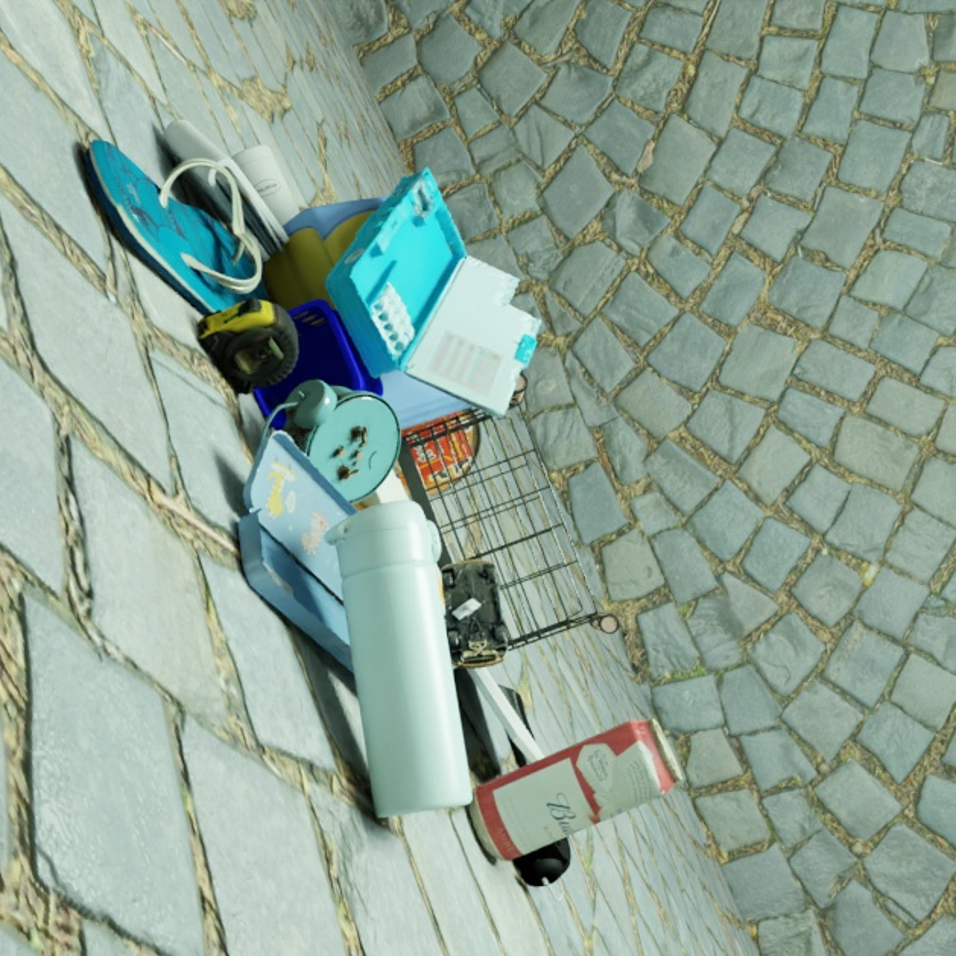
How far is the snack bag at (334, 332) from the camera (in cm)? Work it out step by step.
Edges: (295, 218), (471, 408)
Physical size parallel to the image plane ≈ 23.6 cm
Apparent size = √((471 − 295)² + (408 − 218)²) = 259 px
Focal length ≈ 1390 px
Distance from the camera = focal length × physical size / apparent size = 1390 × 23.6 / 259 = 126.7 cm
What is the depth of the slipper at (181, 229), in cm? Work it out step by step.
Edges: (84, 147), (257, 296)
Physical size parallel to the image plane ≈ 17.3 cm
Apparent size = √((257 − 84)² + (296 − 147)²) = 228 px
Distance from the camera = focal length × physical size / apparent size = 1390 × 17.3 / 228 = 105.5 cm
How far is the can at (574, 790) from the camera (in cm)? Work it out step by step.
Edges: (477, 832), (671, 749)
Physical size parallel to the image plane ≈ 17.4 cm
Apparent size = √((671 − 477)² + (832 − 749)²) = 211 px
Distance from the camera = focal length × physical size / apparent size = 1390 × 17.4 / 211 = 114.6 cm
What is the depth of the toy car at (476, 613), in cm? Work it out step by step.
Edges: (465, 560), (483, 666)
Physical size parallel to the image plane ≈ 8.4 cm
Apparent size = √((483 − 465)² + (666 − 560)²) = 108 px
Distance from the camera = focal length × physical size / apparent size = 1390 × 8.4 / 108 = 108.1 cm
